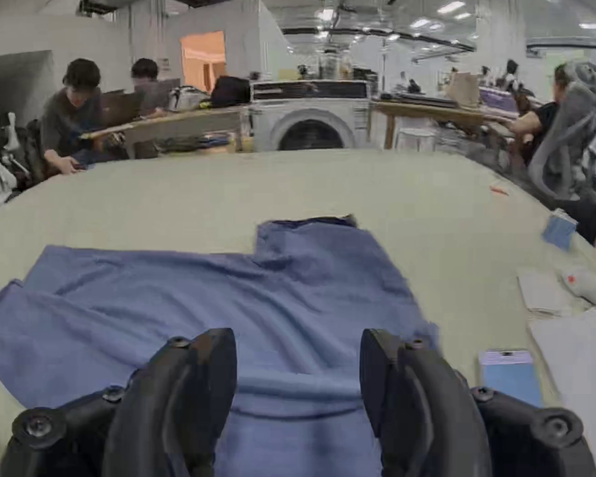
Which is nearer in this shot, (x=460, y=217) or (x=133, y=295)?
(x=133, y=295)

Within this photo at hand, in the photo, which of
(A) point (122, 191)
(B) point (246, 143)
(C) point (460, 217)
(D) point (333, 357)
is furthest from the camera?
(B) point (246, 143)

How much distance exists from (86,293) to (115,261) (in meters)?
0.078

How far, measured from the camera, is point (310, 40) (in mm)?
6156

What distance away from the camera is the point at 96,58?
3.340 m

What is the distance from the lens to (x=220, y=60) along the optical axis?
16.174ft

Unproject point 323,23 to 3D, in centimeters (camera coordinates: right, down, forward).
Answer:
(77.1, -624.3, 583.5)

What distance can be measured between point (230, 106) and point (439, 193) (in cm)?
107.3

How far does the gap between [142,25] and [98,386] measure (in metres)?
6.800

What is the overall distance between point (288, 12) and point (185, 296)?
27.592 feet

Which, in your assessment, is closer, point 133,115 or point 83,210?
point 83,210

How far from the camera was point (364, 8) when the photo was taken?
5496 millimetres

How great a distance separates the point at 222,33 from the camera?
14.858 ft

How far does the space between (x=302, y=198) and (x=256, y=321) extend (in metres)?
0.347

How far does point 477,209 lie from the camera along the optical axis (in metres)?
0.499

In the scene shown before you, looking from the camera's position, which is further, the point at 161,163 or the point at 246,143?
the point at 246,143

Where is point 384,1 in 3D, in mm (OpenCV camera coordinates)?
(2627, -6976, 5259)

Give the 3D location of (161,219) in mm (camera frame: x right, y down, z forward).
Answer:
(-290, -38, 504)

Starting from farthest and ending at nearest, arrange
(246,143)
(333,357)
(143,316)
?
(246,143) → (143,316) → (333,357)

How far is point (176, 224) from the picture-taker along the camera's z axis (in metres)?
0.479

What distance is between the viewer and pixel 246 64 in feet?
16.359

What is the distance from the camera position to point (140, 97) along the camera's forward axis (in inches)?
47.61

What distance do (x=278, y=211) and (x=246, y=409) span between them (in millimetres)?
381
